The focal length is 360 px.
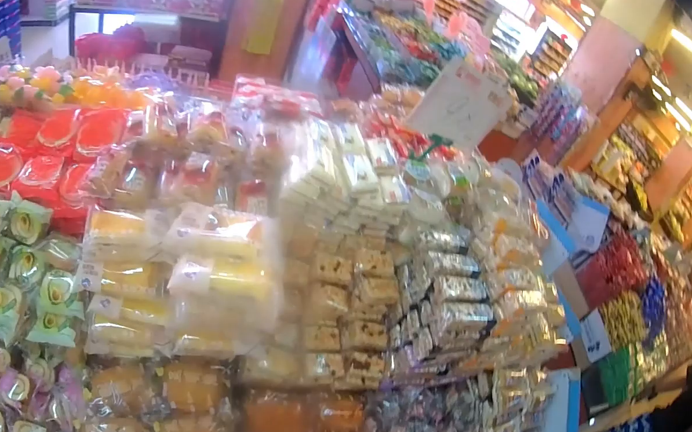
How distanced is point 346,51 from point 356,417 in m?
3.60

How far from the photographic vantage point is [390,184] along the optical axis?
73.4cm

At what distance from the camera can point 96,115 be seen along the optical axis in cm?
60.4

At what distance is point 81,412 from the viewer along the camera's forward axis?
40.0cm

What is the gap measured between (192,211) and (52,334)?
0.33m

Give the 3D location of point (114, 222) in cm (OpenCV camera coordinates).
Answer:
(-36.5, 0.9, 47.8)

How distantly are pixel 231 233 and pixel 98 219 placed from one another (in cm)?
22.9

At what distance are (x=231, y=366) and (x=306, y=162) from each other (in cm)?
41.8

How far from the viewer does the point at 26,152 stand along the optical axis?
506 millimetres

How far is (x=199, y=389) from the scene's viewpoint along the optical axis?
53.0 centimetres

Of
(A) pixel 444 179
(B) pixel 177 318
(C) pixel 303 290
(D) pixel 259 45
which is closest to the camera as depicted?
(B) pixel 177 318

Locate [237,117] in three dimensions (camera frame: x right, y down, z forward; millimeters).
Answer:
(-385, -363, 1214)

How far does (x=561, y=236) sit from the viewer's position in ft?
3.38

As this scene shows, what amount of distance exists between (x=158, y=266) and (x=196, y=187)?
0.496 feet

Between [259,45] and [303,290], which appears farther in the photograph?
[259,45]

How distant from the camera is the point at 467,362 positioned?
28.16 inches

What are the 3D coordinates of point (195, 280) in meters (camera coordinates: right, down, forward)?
(-0.203, 0.088, 0.449)

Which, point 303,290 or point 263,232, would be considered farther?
point 303,290

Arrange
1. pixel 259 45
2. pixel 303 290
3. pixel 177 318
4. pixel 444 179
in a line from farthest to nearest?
pixel 259 45, pixel 444 179, pixel 303 290, pixel 177 318

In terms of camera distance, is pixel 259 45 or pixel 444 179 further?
pixel 259 45

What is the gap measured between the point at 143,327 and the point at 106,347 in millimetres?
121

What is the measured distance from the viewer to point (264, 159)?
0.71 m

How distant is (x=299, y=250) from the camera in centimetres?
70.9
